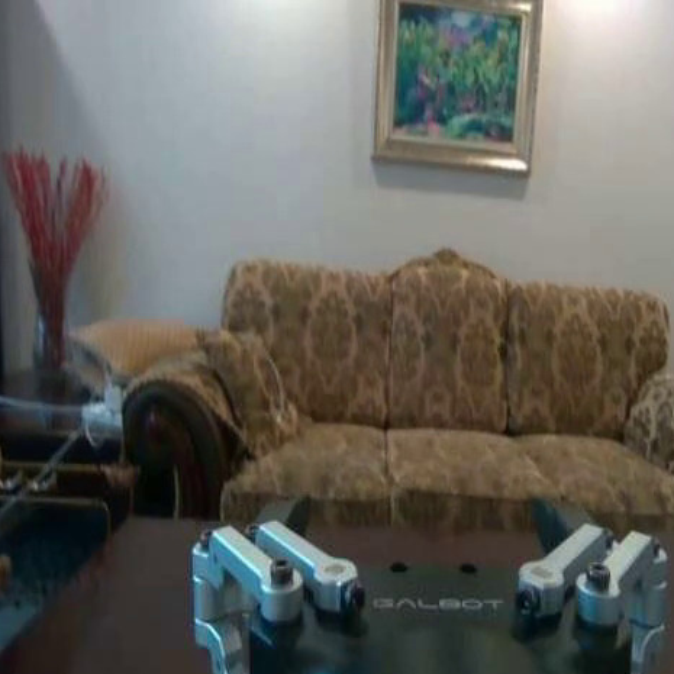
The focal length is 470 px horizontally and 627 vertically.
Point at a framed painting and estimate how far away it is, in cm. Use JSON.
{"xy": [455, 83], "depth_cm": 226.9}
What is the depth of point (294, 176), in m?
2.277
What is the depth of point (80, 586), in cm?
81.8
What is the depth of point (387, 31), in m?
2.213
